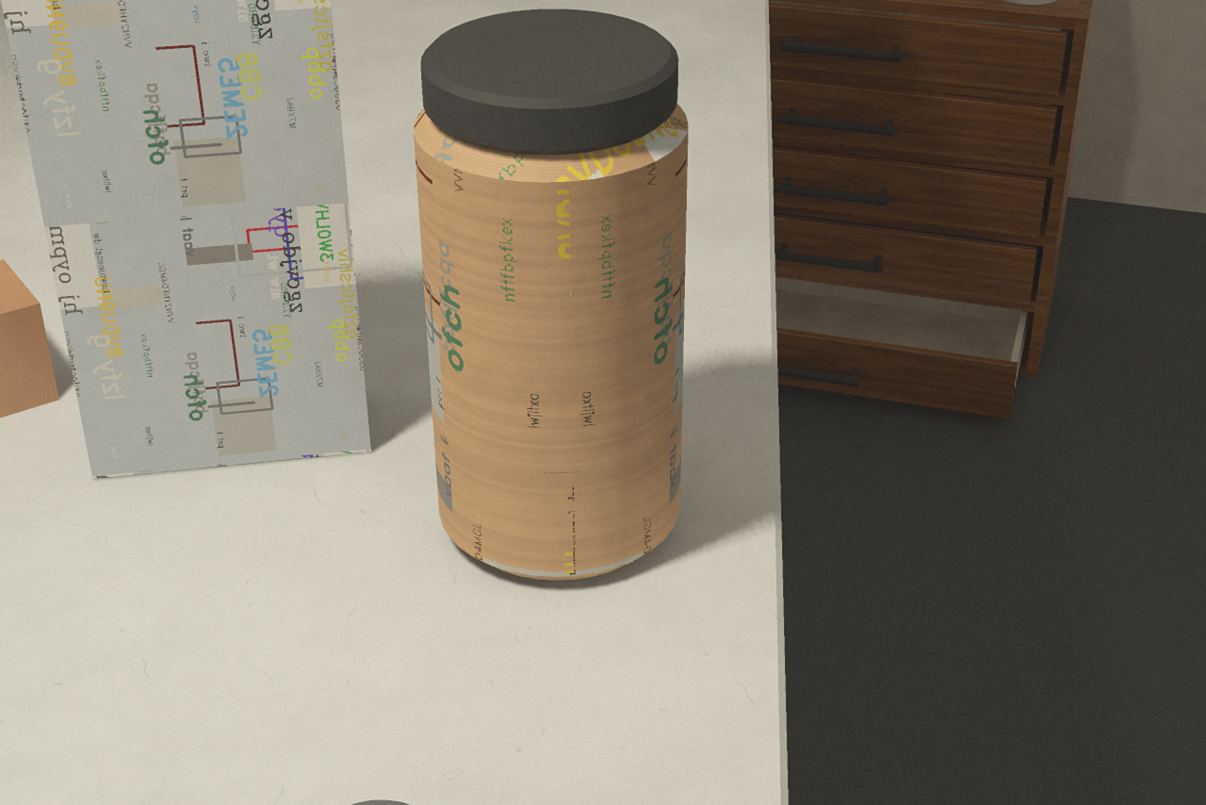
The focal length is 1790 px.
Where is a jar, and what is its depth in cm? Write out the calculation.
Pixel: (554, 287)
Edges: (424, 294), (684, 294)
Size in pixels = 684 - 424 = 260 px
Physical size ≈ 7.0 cm
Depth = focal length * physical size / size in pixels = 1790 * 7.0 / 260 = 48.2 cm
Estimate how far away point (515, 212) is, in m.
0.444
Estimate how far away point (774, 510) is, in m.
0.541
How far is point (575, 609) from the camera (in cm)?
50.1
